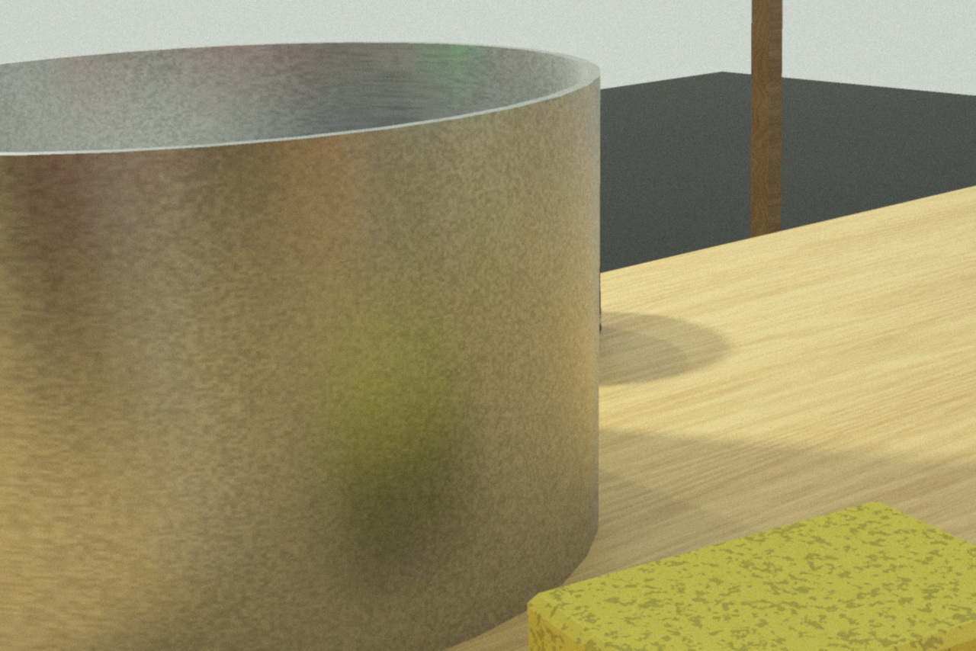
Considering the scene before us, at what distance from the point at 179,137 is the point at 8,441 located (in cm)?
19.1

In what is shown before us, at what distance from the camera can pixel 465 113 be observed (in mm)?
468

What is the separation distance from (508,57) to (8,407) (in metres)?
0.189

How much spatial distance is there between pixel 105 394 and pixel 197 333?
22 millimetres

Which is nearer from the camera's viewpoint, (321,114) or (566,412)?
(566,412)

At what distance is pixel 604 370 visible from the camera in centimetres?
54.3

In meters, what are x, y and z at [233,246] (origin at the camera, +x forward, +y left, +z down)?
(0.308, 0.048, -0.015)

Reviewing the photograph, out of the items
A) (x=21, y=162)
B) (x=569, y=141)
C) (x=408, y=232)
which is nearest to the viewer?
(x=21, y=162)

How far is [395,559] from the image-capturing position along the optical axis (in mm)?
338

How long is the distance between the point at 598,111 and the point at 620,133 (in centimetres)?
478.4

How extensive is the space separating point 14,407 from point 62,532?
0.027 m

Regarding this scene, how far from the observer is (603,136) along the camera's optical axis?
508.7 cm

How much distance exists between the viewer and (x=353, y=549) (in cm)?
33.3

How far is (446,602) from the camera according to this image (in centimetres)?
34.9

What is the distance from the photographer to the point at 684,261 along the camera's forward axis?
687 millimetres

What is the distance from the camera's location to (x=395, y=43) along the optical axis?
1.567ft

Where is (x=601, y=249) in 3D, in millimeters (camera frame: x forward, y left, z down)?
(3567, -249, -167)

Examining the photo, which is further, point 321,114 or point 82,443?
point 321,114

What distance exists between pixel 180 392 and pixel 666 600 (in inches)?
3.98

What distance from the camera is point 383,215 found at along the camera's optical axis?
1.041 feet

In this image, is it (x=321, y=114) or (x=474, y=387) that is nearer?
(x=474, y=387)

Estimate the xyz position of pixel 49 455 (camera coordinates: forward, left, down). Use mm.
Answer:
(318, 86, 26)

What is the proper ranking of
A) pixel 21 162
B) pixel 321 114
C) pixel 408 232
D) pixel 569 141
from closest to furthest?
1. pixel 21 162
2. pixel 408 232
3. pixel 569 141
4. pixel 321 114
